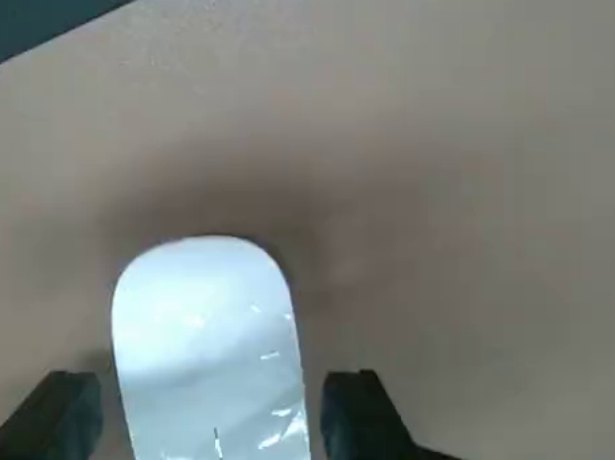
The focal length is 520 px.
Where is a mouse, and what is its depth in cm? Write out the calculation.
Location: (207, 357)
Endpoints: (121, 398), (302, 372)
Size in the image = sqrt((302 - 121)**2 + (398 - 372)**2) = 183 px
True size ~ 5.6 cm
Depth = focal length * true size / size in the image = 520 * 5.6 / 183 = 15.9 cm
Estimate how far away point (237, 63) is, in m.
0.16
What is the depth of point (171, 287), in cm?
15.4
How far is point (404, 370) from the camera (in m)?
0.18
